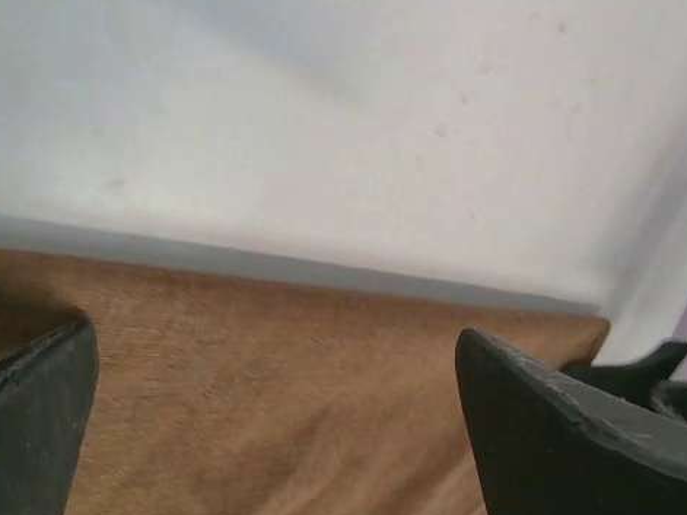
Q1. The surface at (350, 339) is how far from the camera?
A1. 24.0 centimetres

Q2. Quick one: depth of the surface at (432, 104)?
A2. 22.4 centimetres

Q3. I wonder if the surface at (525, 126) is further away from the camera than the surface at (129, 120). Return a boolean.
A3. true

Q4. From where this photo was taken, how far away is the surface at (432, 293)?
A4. 28.0 centimetres

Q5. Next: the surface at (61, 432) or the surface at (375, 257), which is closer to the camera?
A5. the surface at (61, 432)

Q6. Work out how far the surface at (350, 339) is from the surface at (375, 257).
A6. 3.3 centimetres

